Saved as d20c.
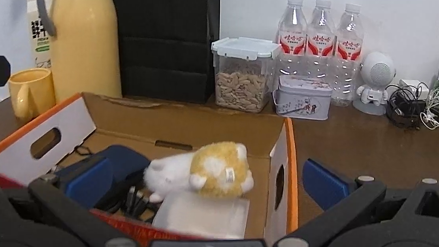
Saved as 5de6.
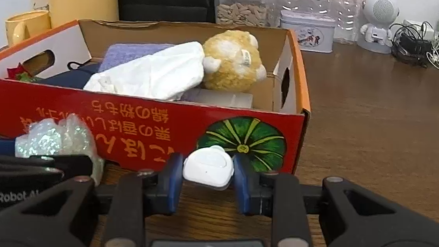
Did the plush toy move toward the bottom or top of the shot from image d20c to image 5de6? top
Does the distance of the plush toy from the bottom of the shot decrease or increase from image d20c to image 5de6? increase
